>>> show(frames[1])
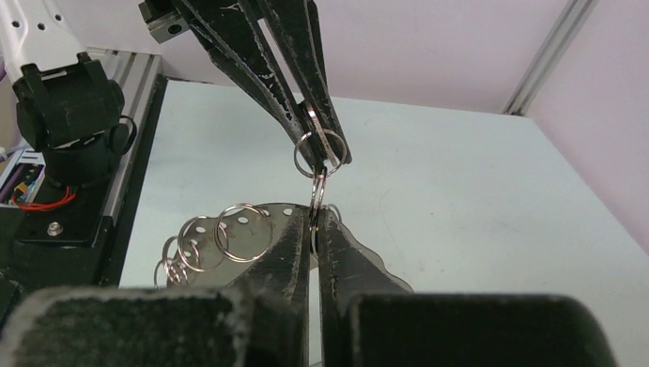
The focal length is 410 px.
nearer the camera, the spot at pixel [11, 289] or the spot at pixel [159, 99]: the spot at pixel [11, 289]
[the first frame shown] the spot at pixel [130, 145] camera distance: 50 cm
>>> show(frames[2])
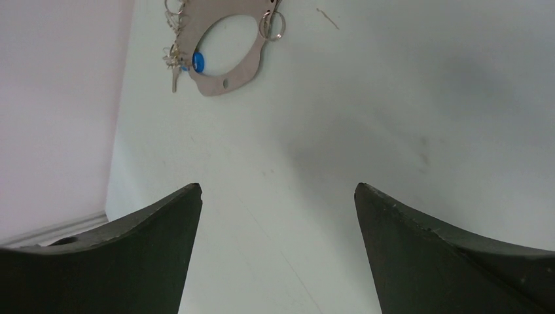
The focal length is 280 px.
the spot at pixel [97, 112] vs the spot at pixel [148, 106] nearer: the spot at pixel [148, 106]
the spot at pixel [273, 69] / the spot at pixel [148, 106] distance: 29 cm
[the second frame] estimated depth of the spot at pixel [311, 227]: 25 cm
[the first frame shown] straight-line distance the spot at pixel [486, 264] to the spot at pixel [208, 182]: 37 cm
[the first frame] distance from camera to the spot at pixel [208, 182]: 51 cm
